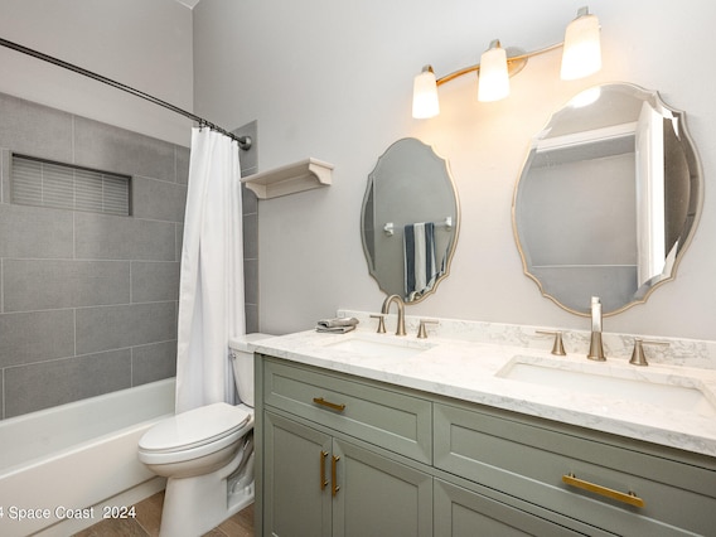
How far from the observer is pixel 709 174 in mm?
998

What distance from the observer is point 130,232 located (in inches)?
89.4

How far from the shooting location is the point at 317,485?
3.88 ft

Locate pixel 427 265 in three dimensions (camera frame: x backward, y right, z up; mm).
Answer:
(-1525, 318, 15)

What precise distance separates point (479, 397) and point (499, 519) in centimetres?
30

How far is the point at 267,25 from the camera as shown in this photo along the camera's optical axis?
2190mm

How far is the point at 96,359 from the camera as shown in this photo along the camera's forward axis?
2.12 m

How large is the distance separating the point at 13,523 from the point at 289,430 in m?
1.21

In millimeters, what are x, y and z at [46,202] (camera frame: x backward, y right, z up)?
(-1967, -1811, 385)

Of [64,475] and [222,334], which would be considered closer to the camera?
[64,475]

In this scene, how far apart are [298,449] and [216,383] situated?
37.0 inches

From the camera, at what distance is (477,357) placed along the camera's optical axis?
1.15m

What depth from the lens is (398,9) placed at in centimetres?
161

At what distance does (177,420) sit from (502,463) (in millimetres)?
1519

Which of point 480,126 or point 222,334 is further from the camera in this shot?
point 222,334

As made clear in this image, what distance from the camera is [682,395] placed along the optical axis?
3.02ft

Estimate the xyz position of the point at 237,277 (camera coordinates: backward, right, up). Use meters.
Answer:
(-2.14, -0.76, -0.06)

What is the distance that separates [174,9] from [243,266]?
2106 millimetres

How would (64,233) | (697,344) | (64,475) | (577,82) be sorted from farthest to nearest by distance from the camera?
(64,233), (64,475), (577,82), (697,344)

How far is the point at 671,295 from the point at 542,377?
0.47 meters

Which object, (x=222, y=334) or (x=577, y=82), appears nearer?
(x=577, y=82)

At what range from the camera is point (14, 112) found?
6.01ft

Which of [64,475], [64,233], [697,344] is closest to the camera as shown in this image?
[697,344]
